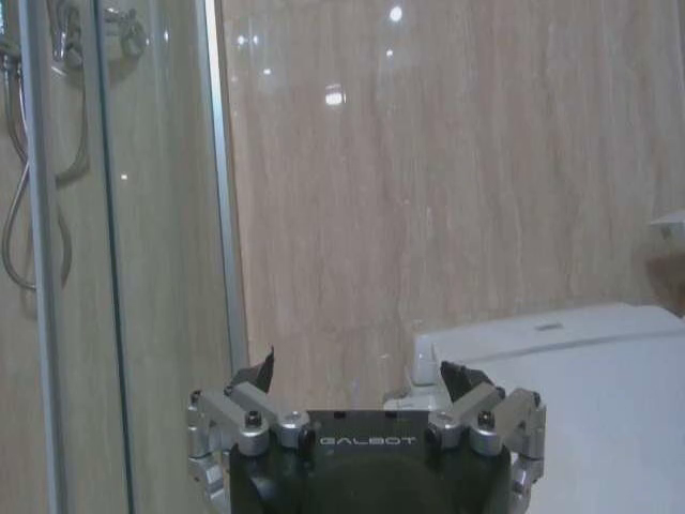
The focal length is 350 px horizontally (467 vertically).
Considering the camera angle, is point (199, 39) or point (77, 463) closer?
point (77, 463)

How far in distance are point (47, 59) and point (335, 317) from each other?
56.9 centimetres

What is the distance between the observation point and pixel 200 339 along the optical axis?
0.665 meters

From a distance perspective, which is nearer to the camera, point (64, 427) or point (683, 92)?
point (64, 427)

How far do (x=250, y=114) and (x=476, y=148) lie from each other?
0.541 m

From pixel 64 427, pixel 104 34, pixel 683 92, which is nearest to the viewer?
pixel 64 427

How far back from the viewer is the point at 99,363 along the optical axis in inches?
15.19

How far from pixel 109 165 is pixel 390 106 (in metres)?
0.592

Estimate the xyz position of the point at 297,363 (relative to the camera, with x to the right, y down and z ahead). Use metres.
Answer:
(-0.104, 0.170, 0.778)

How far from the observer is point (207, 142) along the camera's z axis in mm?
768

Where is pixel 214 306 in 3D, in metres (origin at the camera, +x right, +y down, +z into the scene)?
(-0.267, 0.069, 0.722)

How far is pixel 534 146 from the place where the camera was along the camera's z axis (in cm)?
78.1

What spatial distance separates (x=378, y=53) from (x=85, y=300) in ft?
2.354

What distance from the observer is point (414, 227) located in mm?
796

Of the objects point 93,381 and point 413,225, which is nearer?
point 93,381

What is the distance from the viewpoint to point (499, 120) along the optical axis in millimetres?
794

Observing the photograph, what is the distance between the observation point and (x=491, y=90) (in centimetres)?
79.9

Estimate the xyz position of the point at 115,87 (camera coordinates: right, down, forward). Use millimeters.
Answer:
(-301, -174, 458)

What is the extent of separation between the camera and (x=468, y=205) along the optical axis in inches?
31.18

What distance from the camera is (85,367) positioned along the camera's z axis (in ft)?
1.218

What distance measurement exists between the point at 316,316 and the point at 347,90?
1.350 feet

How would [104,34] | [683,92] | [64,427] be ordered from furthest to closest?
[683,92] → [104,34] → [64,427]

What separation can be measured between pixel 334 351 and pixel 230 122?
0.479m
